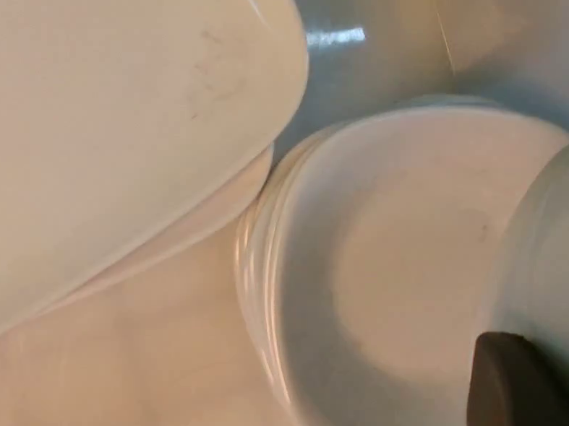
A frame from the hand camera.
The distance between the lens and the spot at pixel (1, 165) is 234 mm.
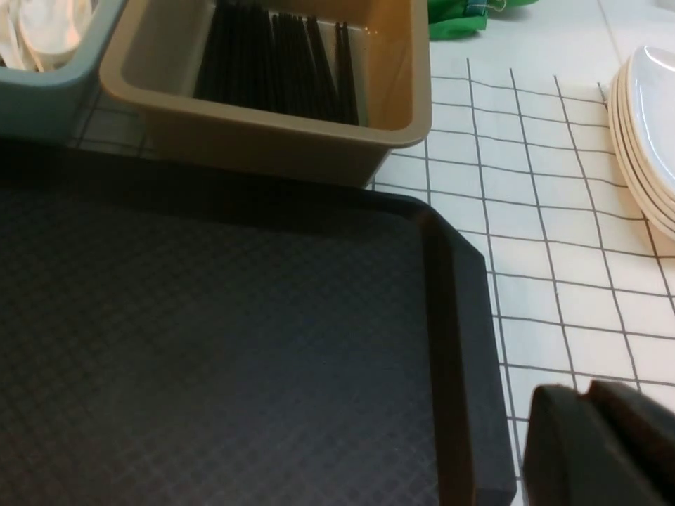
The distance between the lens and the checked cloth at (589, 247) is 528 mm.
